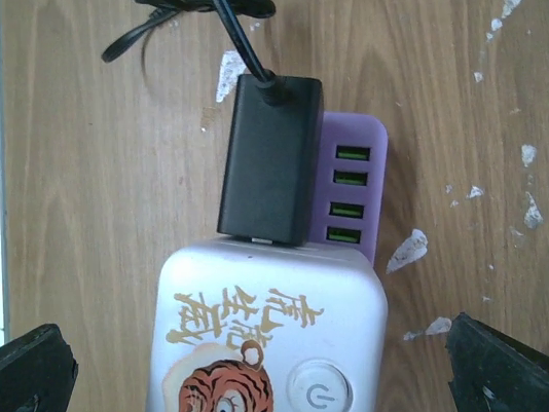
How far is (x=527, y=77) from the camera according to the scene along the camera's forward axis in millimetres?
171

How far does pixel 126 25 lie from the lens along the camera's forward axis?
0.205m

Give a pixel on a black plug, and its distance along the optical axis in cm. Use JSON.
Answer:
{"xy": [269, 159], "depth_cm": 11.6}

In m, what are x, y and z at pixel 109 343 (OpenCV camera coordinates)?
(-0.084, 0.070, 0.200)

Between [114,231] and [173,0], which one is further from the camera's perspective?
[114,231]

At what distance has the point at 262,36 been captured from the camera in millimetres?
192

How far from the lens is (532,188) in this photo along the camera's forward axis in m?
0.169

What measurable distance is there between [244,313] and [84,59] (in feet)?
0.592

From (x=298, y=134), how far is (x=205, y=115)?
0.093 meters

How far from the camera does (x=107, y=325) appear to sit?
0.657 ft

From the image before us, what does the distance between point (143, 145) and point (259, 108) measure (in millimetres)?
104

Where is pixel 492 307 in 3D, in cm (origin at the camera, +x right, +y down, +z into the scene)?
(9.1, 4.2, 17.0)

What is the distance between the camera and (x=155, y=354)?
9.9 cm

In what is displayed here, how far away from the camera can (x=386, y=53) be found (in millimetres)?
182

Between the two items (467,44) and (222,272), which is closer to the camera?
(222,272)

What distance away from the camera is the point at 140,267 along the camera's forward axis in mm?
198

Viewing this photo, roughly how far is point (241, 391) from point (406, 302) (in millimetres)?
104

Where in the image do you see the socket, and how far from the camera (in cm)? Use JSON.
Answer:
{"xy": [267, 349], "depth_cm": 9.4}
